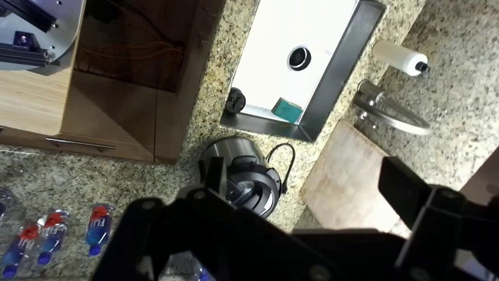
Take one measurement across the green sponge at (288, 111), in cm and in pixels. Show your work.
Real size ~ 11.5 cm
Endpoints: (275, 104), (299, 117)
Size in pixels = sqrt((299 - 275)**2 + (117 - 104)**2) = 27 px
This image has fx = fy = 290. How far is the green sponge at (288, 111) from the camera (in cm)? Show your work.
Depth = focal length * real size / size in pixels = 290 * 11.5 / 27 = 123.5 cm
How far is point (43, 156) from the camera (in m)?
0.844
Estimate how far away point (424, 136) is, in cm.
81.3
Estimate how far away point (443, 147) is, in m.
0.763
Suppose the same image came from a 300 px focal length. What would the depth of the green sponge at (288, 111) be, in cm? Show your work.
Depth = focal length * real size / size in pixels = 300 * 11.5 / 27 = 127.8 cm
